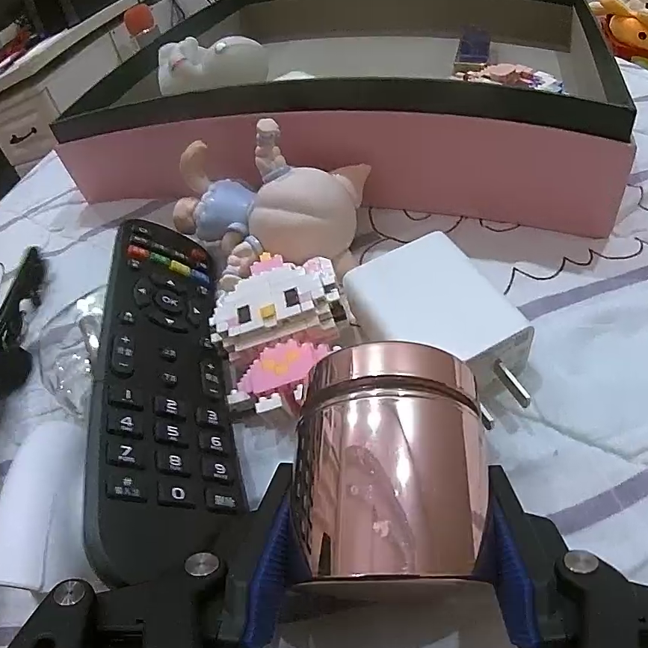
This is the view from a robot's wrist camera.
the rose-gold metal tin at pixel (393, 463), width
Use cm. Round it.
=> 4 centimetres
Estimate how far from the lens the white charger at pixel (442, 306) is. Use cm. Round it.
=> 13 centimetres
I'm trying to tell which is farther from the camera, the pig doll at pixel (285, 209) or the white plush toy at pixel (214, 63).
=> The white plush toy
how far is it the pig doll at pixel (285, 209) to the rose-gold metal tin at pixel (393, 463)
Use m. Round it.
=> 0.10 metres
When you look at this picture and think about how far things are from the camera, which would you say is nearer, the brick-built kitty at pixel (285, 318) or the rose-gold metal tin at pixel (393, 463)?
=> The rose-gold metal tin
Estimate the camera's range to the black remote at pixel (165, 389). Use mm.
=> 117 millimetres
